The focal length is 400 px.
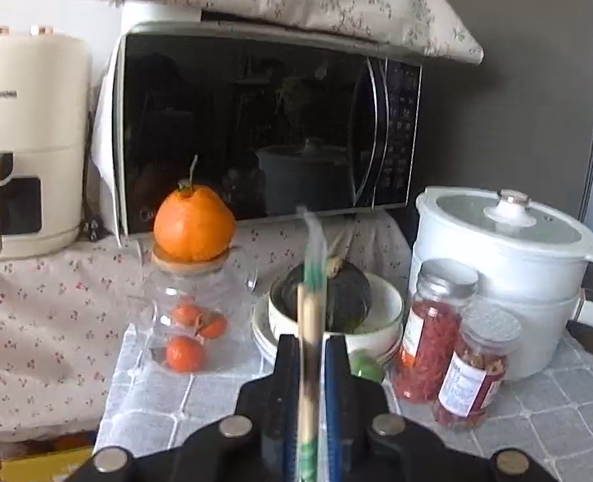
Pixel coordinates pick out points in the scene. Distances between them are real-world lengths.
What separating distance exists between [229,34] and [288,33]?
7.9 centimetres

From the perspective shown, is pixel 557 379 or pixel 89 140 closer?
pixel 557 379

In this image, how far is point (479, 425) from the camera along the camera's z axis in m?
0.349

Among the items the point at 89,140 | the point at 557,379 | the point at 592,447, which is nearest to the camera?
the point at 592,447

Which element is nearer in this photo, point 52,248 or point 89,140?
point 52,248

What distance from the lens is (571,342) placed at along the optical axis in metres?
0.472

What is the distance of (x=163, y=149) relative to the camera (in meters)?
0.439

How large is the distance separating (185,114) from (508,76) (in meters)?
0.559

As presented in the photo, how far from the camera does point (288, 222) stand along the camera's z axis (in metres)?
0.607

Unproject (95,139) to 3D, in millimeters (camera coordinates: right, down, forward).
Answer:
(-274, -138, 486)

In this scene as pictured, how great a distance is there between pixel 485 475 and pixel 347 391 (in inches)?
1.47

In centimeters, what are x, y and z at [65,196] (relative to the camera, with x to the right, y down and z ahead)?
(-30.4, -5.9, 46.6)

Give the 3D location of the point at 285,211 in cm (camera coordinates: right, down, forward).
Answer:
(-1.6, -4.1, 56.0)

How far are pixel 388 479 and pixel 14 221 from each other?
51.4 centimetres

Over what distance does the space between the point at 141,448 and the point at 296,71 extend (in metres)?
0.459

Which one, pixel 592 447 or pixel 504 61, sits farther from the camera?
pixel 504 61

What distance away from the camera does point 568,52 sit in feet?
1.632

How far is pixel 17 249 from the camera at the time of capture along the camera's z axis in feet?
1.402

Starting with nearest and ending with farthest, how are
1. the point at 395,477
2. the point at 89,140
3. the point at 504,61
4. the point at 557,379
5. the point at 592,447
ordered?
the point at 395,477, the point at 592,447, the point at 557,379, the point at 89,140, the point at 504,61

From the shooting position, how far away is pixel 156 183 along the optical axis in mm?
448

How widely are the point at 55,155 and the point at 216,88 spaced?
0.732 feet

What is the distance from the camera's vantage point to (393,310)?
0.432 meters

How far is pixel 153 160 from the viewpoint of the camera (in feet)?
1.436
